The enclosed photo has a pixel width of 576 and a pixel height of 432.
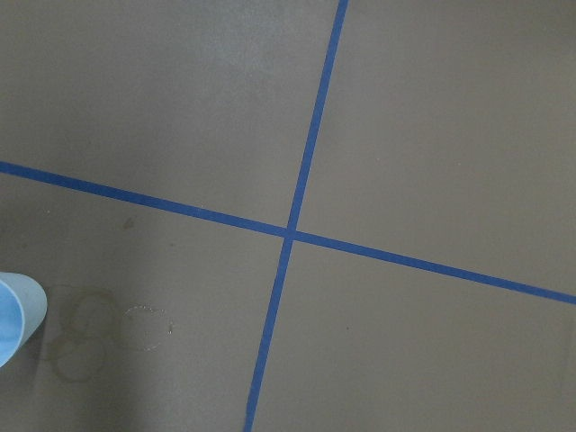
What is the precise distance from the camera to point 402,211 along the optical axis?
45.7 centimetres

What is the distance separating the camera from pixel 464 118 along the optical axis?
1.568 feet

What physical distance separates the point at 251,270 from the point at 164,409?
155 mm

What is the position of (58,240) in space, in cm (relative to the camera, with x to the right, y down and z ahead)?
(-21.0, 2.4, 38.0)

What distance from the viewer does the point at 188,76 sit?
1.347ft

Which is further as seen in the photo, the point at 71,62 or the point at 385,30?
the point at 385,30

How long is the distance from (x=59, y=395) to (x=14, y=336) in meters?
0.067

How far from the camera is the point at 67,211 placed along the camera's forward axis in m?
0.382

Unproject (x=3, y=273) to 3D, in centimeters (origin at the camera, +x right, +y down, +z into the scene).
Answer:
(-22.7, 4.7, 32.9)

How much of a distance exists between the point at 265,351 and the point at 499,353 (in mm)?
272

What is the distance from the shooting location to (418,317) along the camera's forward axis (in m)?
0.457

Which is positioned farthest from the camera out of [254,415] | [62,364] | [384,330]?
[384,330]

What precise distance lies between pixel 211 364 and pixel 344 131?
0.274m

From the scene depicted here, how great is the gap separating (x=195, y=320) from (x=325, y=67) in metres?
0.293

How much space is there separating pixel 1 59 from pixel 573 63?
24.95 inches

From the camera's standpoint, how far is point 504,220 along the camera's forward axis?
485 mm

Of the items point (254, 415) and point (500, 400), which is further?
point (500, 400)

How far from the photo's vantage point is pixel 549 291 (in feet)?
1.625

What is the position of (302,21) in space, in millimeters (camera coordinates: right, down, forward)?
(15, -205, 439)

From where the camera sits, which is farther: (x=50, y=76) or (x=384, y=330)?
(x=384, y=330)

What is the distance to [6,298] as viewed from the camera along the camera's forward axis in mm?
363

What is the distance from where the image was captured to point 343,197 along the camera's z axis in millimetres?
442

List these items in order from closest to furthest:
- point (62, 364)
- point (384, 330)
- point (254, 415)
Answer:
point (62, 364) < point (254, 415) < point (384, 330)
